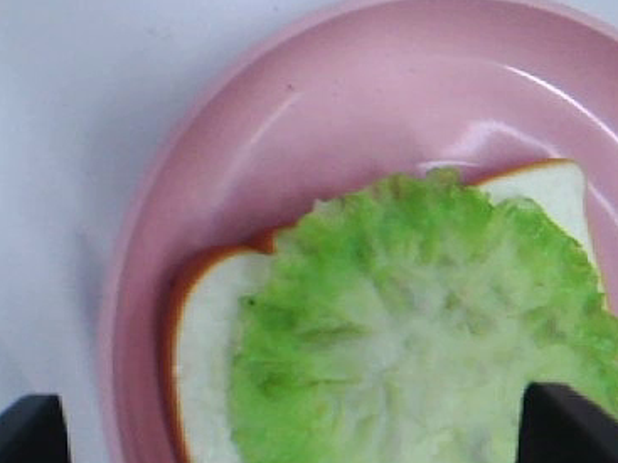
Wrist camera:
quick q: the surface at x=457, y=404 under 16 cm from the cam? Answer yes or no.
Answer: no
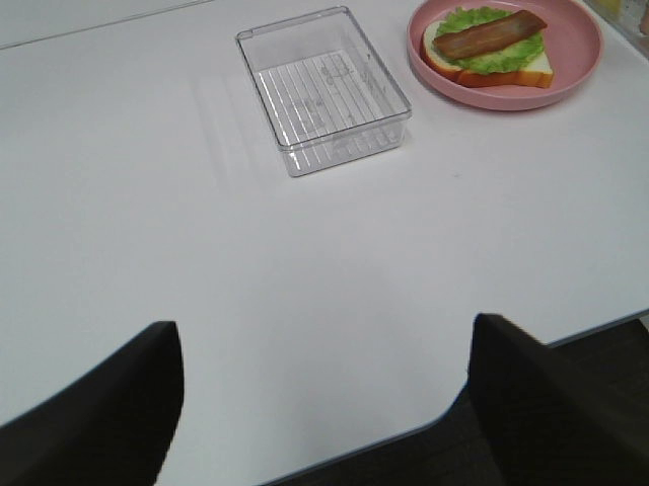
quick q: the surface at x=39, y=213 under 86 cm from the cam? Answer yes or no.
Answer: yes
